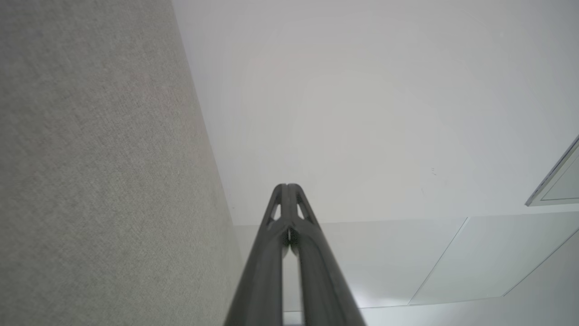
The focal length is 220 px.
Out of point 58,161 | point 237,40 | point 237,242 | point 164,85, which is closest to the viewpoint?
point 58,161

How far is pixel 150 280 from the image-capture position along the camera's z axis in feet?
0.705

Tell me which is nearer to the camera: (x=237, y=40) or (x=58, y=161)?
(x=58, y=161)

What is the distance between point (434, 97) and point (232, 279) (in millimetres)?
548

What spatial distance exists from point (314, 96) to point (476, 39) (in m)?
0.280

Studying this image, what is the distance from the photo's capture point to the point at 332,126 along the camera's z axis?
416mm

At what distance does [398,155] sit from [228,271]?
42.9cm

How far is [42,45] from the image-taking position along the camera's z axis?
125mm

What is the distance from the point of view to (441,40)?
13.34 inches

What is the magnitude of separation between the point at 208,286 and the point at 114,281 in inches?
8.41

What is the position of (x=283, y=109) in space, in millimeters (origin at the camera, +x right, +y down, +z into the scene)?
(-6, -84, 414)

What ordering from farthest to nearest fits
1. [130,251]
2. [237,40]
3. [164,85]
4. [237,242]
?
[237,242] → [237,40] → [164,85] → [130,251]

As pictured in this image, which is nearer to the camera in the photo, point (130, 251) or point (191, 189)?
point (130, 251)

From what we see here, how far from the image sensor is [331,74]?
36.9cm

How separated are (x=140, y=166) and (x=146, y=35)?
0.453 feet

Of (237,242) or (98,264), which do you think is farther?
(237,242)

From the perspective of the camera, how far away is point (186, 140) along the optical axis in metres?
0.308

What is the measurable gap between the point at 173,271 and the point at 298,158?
0.292 meters

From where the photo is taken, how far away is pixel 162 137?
9.72 inches

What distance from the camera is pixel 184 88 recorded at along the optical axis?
316 mm

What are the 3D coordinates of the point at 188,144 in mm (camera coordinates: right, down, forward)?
(-140, -15, 316)

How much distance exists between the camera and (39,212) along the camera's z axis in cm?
12.5

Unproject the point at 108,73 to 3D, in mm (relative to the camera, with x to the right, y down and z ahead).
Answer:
(-145, -66, 176)
